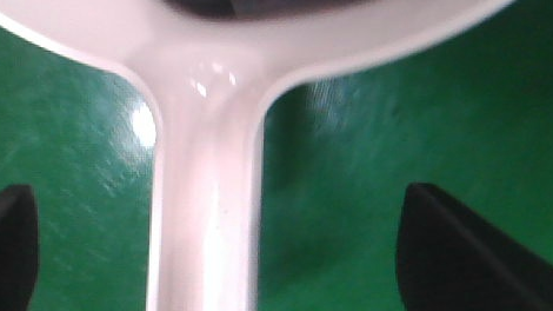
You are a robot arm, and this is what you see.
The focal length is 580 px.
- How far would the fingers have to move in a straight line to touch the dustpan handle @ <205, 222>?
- Around 40 mm
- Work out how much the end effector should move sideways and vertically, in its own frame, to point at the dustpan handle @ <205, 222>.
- Left 5 mm / down 23 mm
